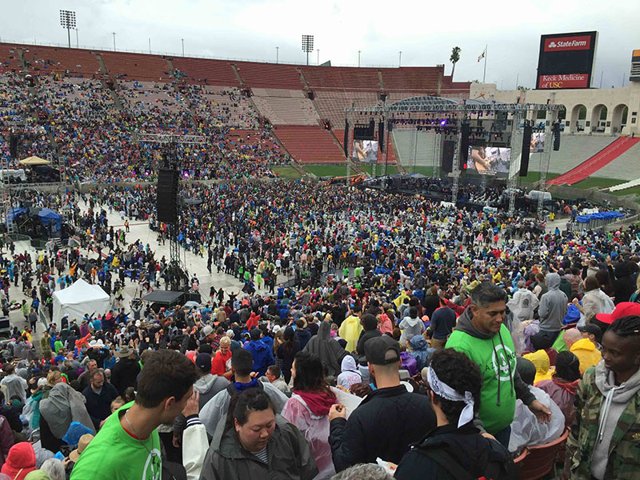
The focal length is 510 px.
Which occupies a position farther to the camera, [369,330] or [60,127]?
[60,127]

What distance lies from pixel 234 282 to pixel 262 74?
56497 mm

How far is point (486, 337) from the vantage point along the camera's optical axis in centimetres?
344

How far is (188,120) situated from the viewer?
57969 mm

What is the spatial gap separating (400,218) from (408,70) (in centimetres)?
5307

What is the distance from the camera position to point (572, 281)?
11156 millimetres

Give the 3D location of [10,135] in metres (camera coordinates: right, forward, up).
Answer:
(-23.44, 38.62, 7.91)

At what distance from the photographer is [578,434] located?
10.6 ft

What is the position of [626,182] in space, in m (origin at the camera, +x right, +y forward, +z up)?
(27.36, 45.44, 5.17)

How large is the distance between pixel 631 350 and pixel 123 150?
164 feet

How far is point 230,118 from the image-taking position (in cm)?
6150

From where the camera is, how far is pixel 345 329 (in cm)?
804

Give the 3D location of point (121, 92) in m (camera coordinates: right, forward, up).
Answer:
(-23.01, 58.97, 17.08)

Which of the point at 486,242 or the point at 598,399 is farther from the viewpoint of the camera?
the point at 486,242

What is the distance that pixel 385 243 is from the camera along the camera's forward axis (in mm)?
23828

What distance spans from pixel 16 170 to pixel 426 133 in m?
41.7

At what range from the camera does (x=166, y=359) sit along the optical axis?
8.49 ft

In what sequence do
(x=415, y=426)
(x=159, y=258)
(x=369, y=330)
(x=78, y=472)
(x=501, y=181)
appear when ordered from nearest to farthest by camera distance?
(x=78, y=472) → (x=415, y=426) → (x=369, y=330) → (x=159, y=258) → (x=501, y=181)

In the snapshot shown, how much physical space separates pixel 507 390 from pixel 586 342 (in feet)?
7.47

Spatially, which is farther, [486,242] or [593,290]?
[486,242]

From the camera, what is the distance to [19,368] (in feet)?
29.8

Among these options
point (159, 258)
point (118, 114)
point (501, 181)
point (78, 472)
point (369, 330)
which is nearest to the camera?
point (78, 472)

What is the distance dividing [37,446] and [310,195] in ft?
110
